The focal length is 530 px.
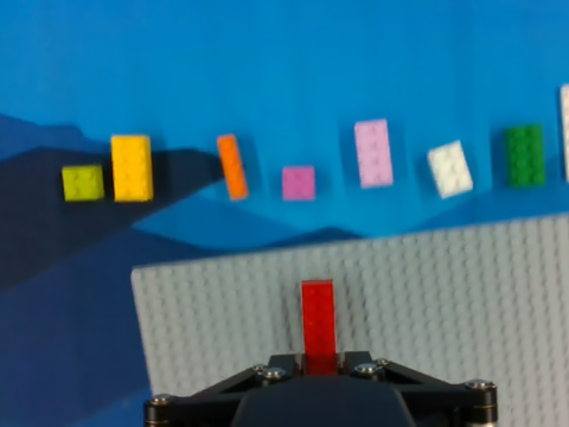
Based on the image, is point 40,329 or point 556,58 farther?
point 40,329

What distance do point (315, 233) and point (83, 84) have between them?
0.14 metres

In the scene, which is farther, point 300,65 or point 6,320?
point 6,320

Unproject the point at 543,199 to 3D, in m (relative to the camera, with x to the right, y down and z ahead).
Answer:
(0.137, -0.007, 0.274)

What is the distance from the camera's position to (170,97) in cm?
28.2

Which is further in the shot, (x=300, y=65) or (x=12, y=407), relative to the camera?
(x=12, y=407)

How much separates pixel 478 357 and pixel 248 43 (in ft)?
0.68

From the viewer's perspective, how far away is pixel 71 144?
289 millimetres

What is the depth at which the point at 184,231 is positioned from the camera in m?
0.29

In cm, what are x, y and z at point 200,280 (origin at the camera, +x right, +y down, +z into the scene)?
(-4.4, 3.6, 29.0)

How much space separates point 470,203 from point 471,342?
0.08 meters

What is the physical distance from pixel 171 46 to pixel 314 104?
0.257ft

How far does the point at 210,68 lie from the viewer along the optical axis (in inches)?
10.99

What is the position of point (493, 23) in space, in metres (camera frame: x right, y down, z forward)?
(0.106, -0.096, 0.266)

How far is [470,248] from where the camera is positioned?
27.7cm

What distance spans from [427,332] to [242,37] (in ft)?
0.60

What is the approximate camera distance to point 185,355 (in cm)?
29.6

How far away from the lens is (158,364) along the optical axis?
0.30 meters

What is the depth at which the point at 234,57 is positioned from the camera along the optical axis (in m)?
0.28

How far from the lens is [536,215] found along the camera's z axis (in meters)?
0.28
